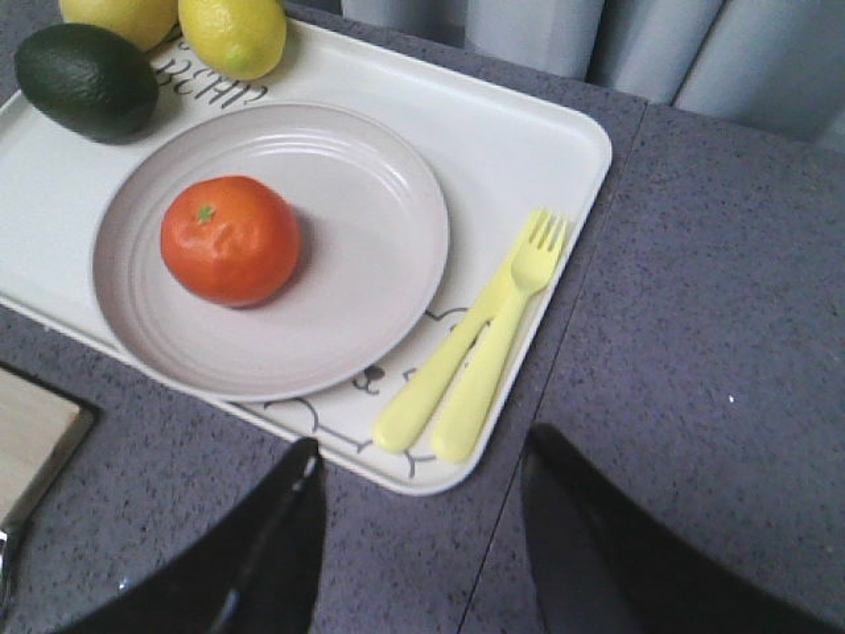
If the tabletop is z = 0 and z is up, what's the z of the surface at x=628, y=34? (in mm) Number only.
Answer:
34
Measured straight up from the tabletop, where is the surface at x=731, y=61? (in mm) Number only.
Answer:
42
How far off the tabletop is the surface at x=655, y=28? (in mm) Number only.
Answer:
49
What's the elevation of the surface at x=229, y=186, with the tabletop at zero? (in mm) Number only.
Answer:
62
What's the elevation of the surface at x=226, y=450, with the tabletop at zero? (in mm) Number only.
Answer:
0
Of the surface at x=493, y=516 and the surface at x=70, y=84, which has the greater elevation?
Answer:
surface at x=70, y=84
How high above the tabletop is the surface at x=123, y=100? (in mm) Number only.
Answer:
40
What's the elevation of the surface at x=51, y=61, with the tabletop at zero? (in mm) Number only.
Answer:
62
